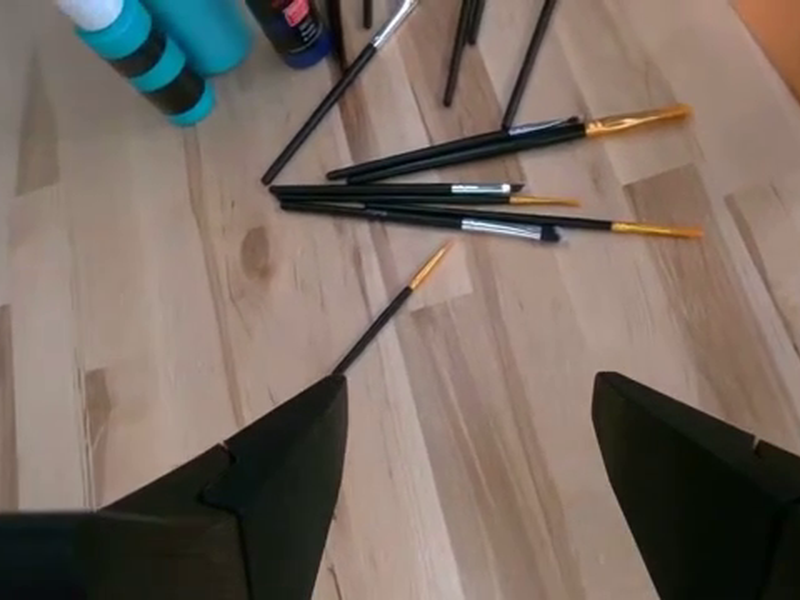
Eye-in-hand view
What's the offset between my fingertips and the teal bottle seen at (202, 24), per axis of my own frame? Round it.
left by 13 centimetres, up by 9 centimetres and forward by 22 centimetres
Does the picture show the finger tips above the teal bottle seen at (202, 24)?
no
